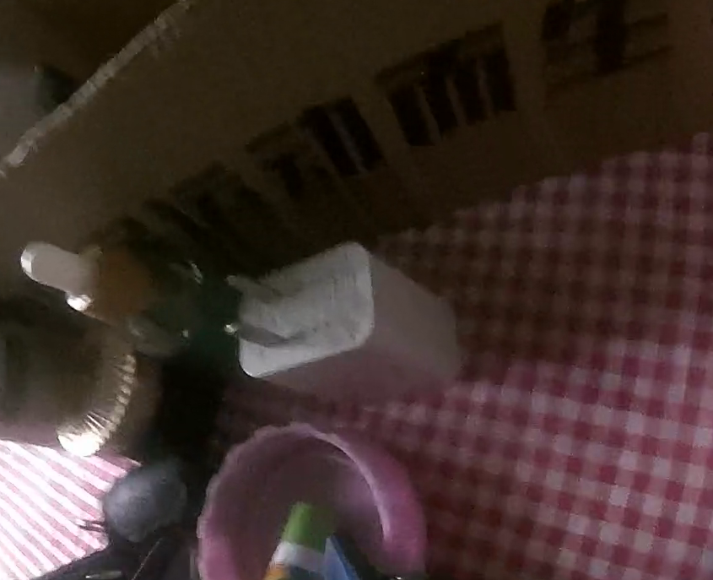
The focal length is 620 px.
**Question:** Which is the more distant of the spot at pixel 202,246 and the spot at pixel 250,146? Tell me briefly.
**Answer:** The spot at pixel 202,246.

**Question:** Camera distance of the spot at pixel 57,294? Tell me briefly.
**Answer:** About 0.219 m.

**Question:** Give the depth of the spot at pixel 376,484 relative to the camera. Tell me briefly.
**Answer:** I'd say 0.135 m.

**Question:** How far off is the spot at pixel 235,422 from whoever took this picture? Tell me briefly.
**Answer:** It's about 0.221 m away.

**Question:** how far away is the spot at pixel 602,22 from the camera in this shot
Tell me briefly.
**Answer:** It's roughly 0.118 m from the lens.

**Question:** Please report the distance between the lens and the spot at pixel 50,562. Tell me briefly.
**Answer:** Roughly 0.266 m from the viewpoint.

**Question:** How much is the distance from the spot at pixel 202,246 to the spot at pixel 602,22? Tell me briefly.
**Answer:** ~0.138 m

**Question:** Roughly how far is the spot at pixel 250,146 from the spot at pixel 57,294 in the actual scene? Tell me briefly.
**Answer:** I'd say 0.113 m.

